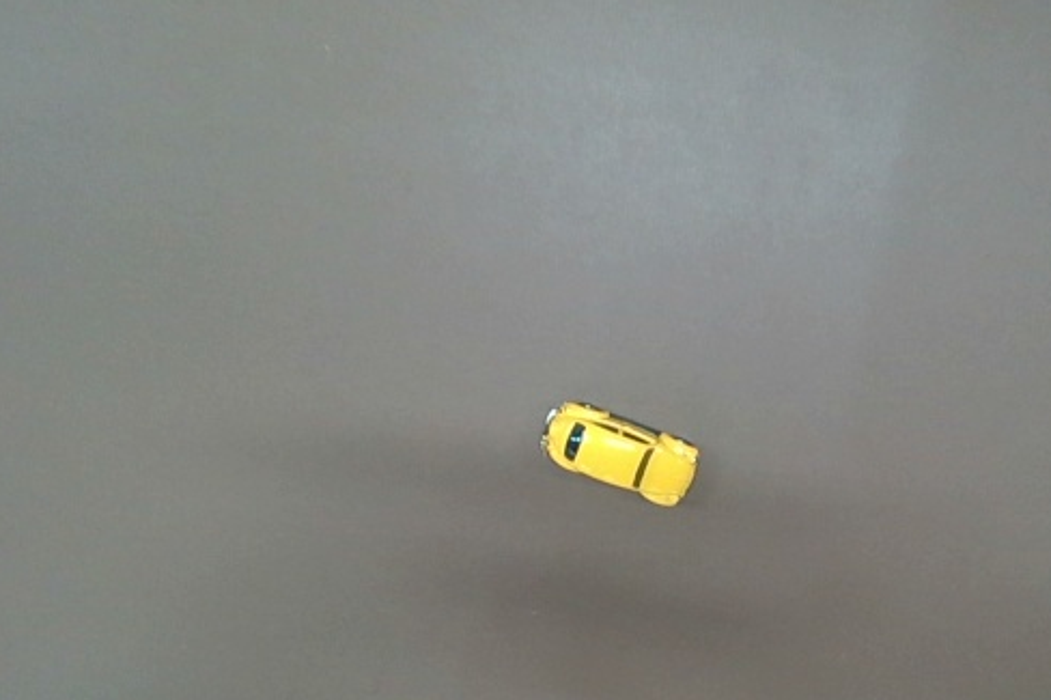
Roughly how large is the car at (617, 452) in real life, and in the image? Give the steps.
True size ≈ 10.6 cm
Edge pixels: (546, 425), (691, 480)
Apparent size = √((691 − 546)² + (480 − 425)²) = 155 px
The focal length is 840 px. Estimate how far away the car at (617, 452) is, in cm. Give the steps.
Distance = focal length × true size ÷ apparent size = 840 × 10.6 ÷ 155 = 57.4 cm
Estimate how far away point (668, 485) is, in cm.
57.6
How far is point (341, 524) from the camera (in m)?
0.613
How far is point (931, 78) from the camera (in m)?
0.537
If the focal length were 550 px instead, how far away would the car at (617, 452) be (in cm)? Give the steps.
Distance = focal length × true size ÷ apparent size = 550 × 10.6 ÷ 155 = 37.6 cm
